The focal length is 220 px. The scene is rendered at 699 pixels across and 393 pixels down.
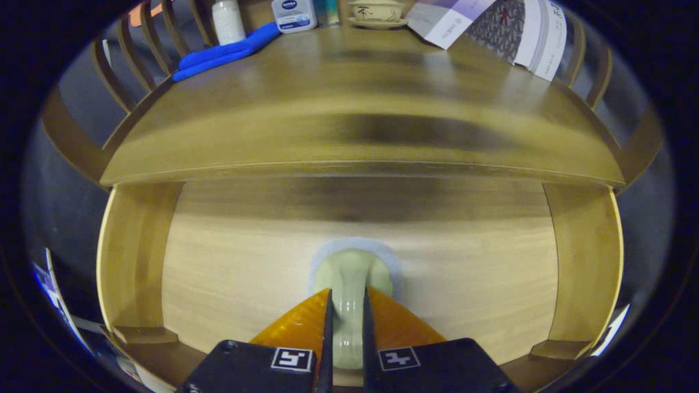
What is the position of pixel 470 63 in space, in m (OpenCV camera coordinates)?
(0.125, -0.162, 0.159)

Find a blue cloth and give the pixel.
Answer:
(225, 54)

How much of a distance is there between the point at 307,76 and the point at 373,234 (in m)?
0.16

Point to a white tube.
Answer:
[293, 9]

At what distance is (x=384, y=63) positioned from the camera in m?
0.15

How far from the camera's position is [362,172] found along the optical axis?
0.333ft

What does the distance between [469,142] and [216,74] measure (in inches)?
10.15

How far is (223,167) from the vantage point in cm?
10.5

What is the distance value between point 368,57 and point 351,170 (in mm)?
143

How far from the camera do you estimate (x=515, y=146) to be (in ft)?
0.33

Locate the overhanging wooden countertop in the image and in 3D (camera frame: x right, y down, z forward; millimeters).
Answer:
(351, 112), at (1, -56, 118)

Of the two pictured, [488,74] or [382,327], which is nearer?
[382,327]

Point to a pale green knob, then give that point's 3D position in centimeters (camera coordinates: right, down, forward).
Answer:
[348,280], at (-0.1, 6.4, 13.6)

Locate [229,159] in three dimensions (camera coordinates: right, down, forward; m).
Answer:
(-0.066, -0.024, 0.108)

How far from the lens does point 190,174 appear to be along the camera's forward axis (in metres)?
0.11

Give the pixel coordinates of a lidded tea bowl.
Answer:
(376,9)

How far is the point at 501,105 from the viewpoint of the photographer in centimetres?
12.0

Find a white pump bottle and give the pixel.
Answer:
[227,18]

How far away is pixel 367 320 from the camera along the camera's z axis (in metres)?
0.10

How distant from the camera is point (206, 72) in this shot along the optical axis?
0.18 meters

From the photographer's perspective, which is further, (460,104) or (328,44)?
(328,44)

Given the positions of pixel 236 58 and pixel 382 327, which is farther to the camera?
pixel 236 58

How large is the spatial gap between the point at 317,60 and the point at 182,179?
0.514ft
